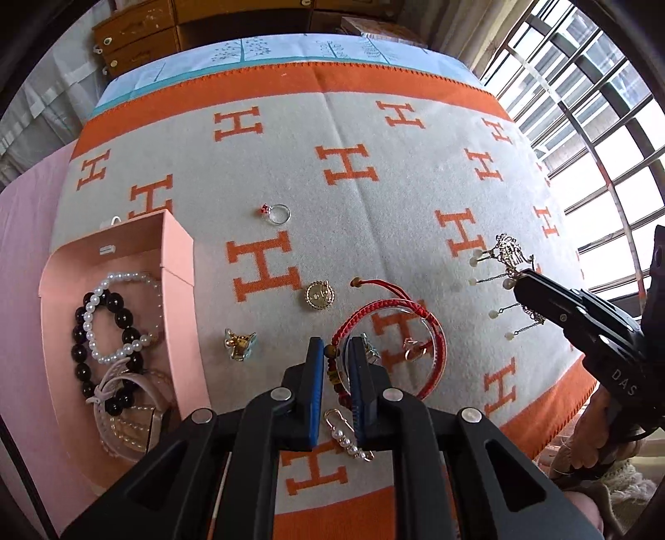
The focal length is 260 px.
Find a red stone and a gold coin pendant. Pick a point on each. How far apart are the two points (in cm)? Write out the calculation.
Red stone: pixel (265, 209), depth ≈ 17.6 cm
Gold coin pendant: pixel (319, 296), depth ≈ 17.1 cm
Offset across the image ≈ 7.3 cm
Depth offset = 17.6 - 17.1 = 0.5 cm
Straight-line distance = sqrt(offset across the image^2 + depth offset^2) = sqrt(7.3^2 + 0.5^2) = 7.3 cm
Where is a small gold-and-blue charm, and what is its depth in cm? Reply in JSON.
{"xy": [239, 344], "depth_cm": 14.6}
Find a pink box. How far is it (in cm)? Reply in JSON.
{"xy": [124, 249], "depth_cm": 14.0}
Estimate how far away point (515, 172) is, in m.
0.25
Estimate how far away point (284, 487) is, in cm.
13.8
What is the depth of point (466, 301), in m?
0.19
